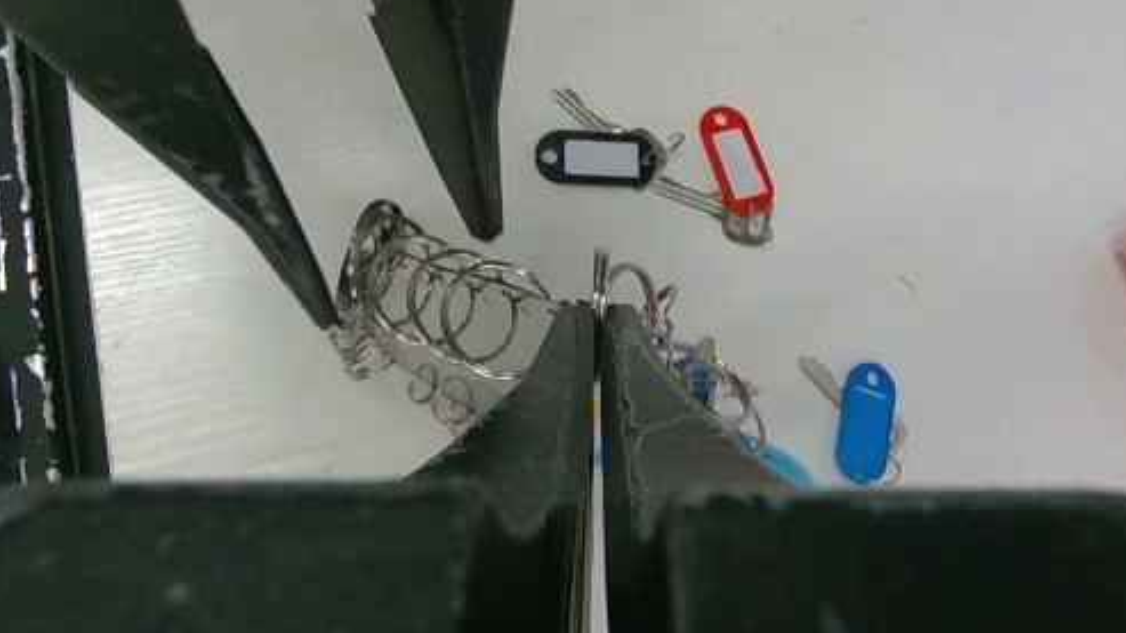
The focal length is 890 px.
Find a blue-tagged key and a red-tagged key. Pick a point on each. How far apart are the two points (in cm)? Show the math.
Blue-tagged key: at (869, 398), depth ~ 35.2 cm
Red-tagged key: at (732, 147), depth ~ 36.8 cm
Difference across the image ~ 11.3 cm
Depth difference = 36.8 - 35.2 = 1.6 cm
Straight-line distance = sqrt(difference across the image**2 + depth difference**2) = sqrt(11.3**2 + 1.6**2) = 11.4 cm
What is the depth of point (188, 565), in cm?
3.2
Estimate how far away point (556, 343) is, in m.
0.123
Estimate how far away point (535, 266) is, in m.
0.335
